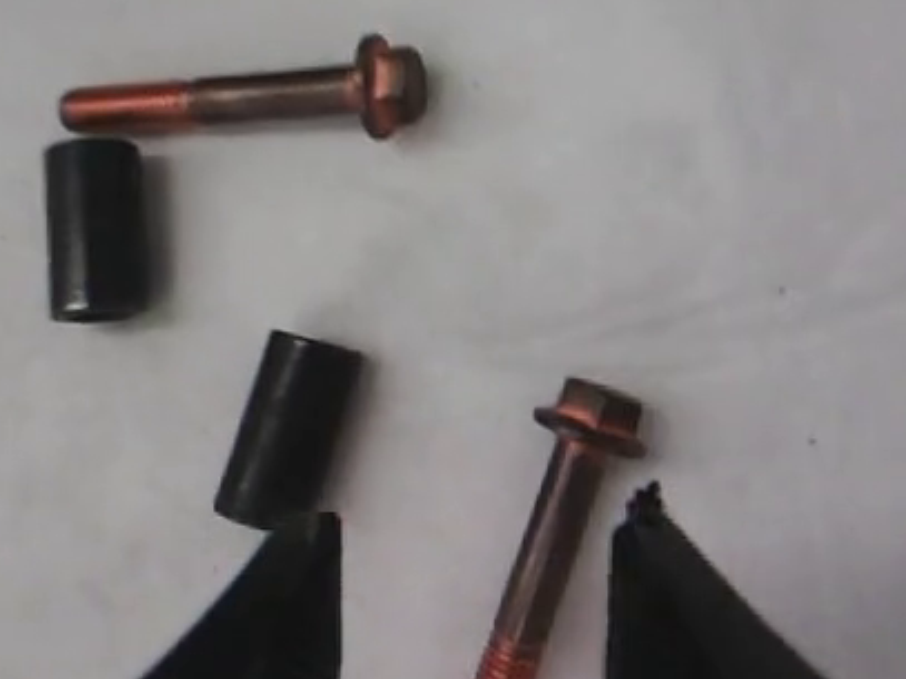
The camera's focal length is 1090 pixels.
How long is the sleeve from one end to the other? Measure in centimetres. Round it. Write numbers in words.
Three centimetres.

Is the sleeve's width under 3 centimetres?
Yes.

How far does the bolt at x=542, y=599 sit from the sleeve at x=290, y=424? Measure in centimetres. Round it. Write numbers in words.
Five centimetres.

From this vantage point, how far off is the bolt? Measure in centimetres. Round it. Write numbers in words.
Eighteen centimetres.

